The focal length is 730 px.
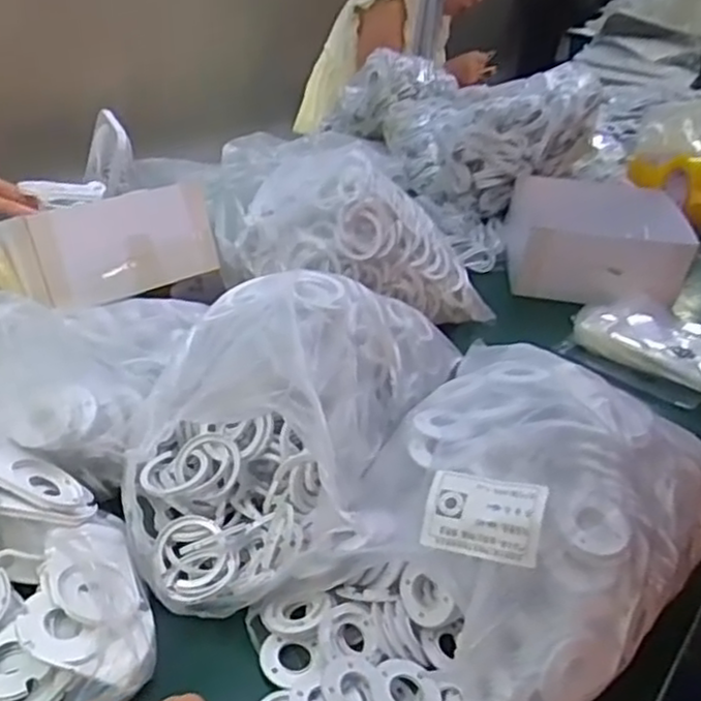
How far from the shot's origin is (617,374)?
820 millimetres

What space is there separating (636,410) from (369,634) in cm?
23.8

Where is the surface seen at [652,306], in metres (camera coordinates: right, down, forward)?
(0.348, -0.047, 0.890)

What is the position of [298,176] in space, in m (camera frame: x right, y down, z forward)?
(-0.057, -0.183, 0.799)

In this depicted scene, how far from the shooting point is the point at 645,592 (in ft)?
1.46

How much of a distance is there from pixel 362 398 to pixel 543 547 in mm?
163

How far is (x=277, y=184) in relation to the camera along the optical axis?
0.81 m

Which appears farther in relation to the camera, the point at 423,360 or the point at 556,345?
the point at 556,345

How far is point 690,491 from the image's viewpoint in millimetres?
509

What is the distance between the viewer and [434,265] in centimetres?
83.8

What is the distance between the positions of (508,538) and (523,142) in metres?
0.74

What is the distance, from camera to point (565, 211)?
1.25m

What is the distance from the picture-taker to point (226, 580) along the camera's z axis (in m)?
0.47

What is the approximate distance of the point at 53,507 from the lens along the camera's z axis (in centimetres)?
46.8

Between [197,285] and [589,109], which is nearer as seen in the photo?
[197,285]

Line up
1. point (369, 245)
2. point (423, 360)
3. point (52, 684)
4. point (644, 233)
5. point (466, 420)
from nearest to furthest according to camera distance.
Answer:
point (52, 684), point (466, 420), point (423, 360), point (369, 245), point (644, 233)

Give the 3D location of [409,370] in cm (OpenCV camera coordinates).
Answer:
(4.7, 1.8, 59.7)

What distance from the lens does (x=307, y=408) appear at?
459mm

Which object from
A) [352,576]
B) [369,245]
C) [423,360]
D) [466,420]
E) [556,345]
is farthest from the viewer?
[556,345]

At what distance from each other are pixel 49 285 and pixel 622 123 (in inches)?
54.32

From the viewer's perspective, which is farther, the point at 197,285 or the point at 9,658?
the point at 197,285

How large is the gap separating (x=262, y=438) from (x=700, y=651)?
3.790 feet

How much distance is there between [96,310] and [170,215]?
128mm
